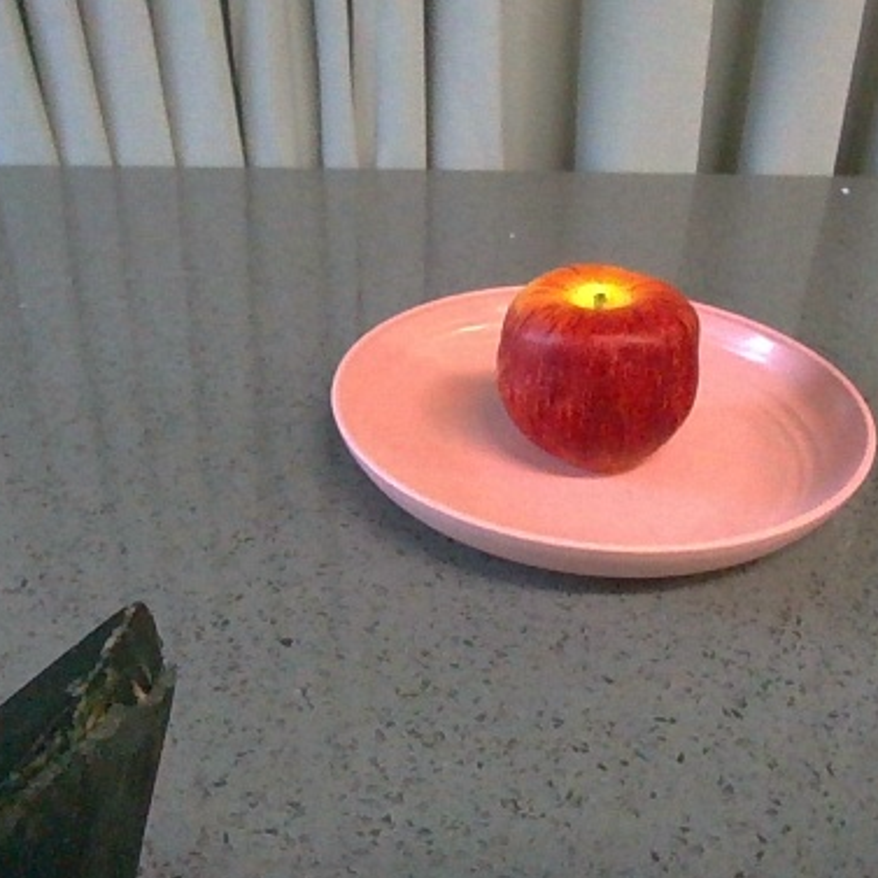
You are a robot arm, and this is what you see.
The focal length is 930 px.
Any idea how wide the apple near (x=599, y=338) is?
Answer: 6.9 cm
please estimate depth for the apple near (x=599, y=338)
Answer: 30.3 cm
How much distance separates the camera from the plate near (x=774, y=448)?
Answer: 34.8 cm
